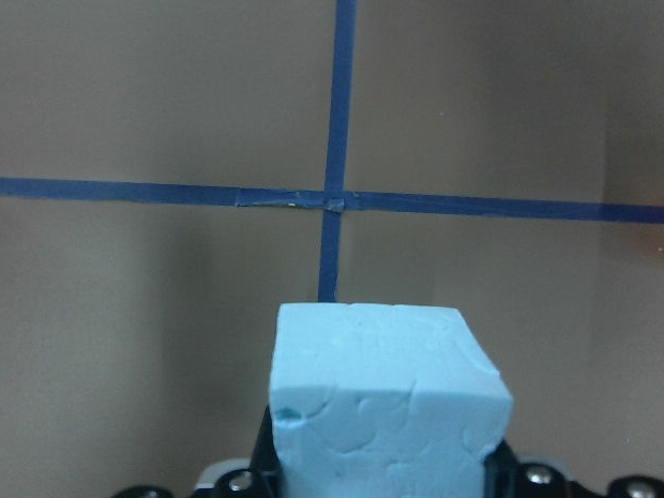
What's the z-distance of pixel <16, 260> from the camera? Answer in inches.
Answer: 9.8 inches
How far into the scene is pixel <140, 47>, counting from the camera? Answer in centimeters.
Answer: 24.7 centimeters
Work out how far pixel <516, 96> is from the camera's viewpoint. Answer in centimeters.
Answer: 26.5 centimeters
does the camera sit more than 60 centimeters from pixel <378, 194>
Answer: No
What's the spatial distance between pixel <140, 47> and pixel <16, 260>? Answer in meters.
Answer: 0.123 meters
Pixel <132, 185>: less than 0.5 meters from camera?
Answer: Yes
